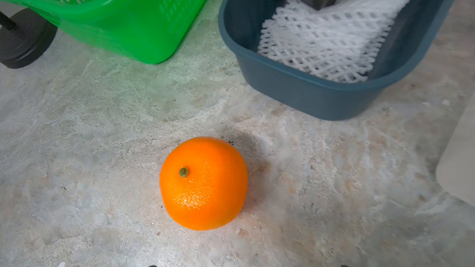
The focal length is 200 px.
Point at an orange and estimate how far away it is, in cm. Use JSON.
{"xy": [202, 176], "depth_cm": 14.8}
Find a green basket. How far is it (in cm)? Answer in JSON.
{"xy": [131, 16], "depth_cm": 19.8}
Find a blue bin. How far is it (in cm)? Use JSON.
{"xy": [328, 100], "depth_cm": 15.5}
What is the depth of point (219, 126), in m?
0.23
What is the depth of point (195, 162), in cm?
15.1
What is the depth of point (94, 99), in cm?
28.4
